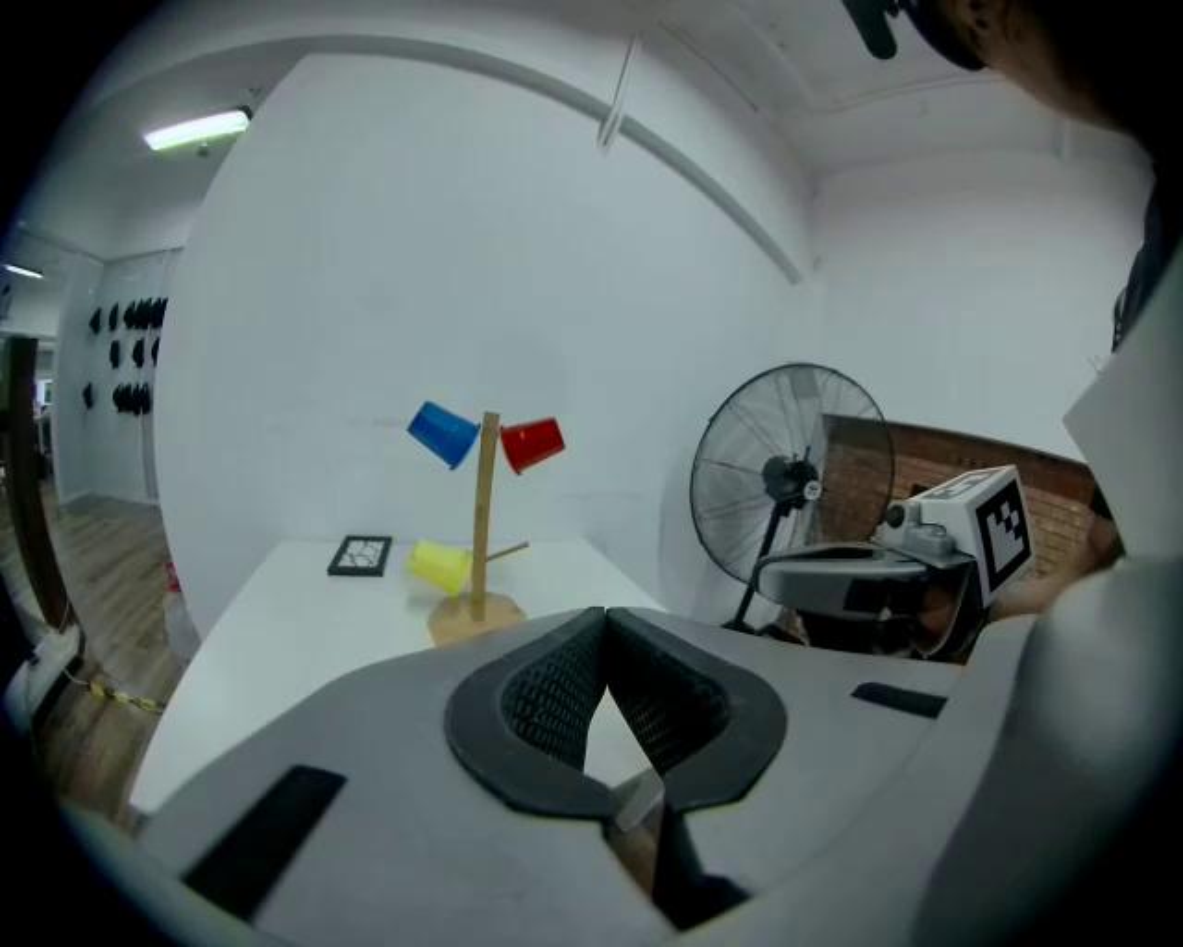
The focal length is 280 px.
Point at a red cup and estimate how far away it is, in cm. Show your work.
Location: (531, 442)
Edge pixels: (505, 452), (561, 434)
Apparent span = sqrt((561 - 505)**2 + (452 - 434)**2) = 59 px
Physical span ~ 7.8 cm
Depth = focal length * physical span / apparent span = 280 * 7.8 / 59 = 37.0 cm
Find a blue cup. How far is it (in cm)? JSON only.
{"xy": [437, 430], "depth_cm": 31.1}
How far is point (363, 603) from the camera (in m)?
0.37
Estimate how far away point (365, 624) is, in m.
0.33
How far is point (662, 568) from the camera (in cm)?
108.0
